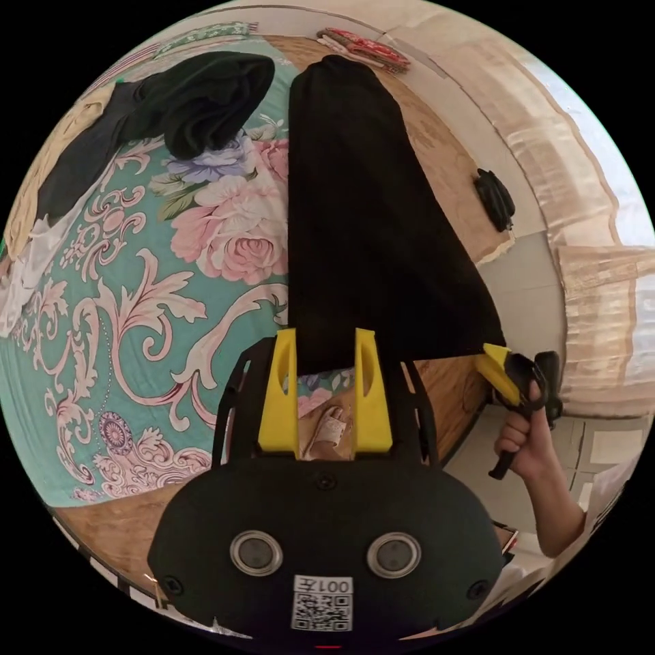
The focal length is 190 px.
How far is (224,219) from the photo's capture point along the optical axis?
0.21 meters

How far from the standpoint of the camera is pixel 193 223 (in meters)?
0.19

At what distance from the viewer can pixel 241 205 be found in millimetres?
217

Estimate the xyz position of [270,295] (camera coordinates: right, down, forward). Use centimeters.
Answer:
(-7.6, -4.9, 23.2)

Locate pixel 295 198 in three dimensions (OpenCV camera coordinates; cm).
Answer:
(-5.4, -20.4, 24.5)

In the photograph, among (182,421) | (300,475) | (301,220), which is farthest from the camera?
(301,220)

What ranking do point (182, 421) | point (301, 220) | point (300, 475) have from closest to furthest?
point (300, 475) < point (182, 421) < point (301, 220)

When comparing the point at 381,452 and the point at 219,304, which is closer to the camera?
the point at 381,452

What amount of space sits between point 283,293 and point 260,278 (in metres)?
0.04

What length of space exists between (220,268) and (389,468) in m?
0.26

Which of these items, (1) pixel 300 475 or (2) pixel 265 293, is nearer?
(1) pixel 300 475

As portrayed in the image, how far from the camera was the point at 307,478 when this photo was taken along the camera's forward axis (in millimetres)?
47

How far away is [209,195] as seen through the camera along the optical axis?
19.9 centimetres

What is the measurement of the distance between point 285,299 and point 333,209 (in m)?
0.16

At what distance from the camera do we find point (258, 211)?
0.747 feet

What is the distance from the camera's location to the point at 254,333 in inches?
8.76

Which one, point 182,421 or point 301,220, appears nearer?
point 182,421

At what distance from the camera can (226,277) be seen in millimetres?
211

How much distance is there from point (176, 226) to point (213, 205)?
6.0 cm

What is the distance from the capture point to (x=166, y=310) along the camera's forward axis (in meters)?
0.18

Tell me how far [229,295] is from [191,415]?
0.512 feet

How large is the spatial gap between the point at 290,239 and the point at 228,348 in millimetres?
165

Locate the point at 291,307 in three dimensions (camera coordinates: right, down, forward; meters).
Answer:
(-0.050, -0.034, 0.239)
